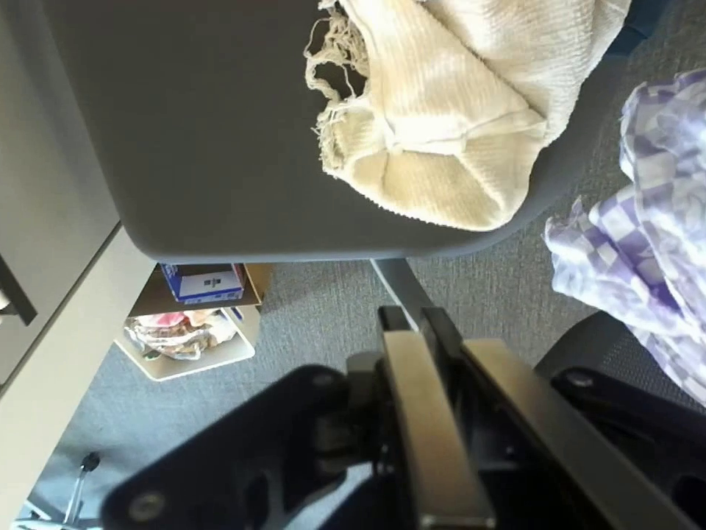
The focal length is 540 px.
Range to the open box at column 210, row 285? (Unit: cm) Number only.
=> 140.5
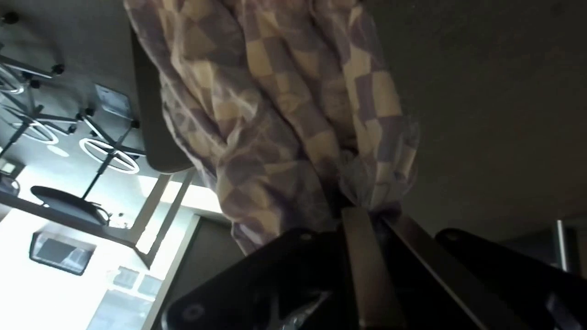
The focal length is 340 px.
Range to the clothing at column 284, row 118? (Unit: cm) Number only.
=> 15.6
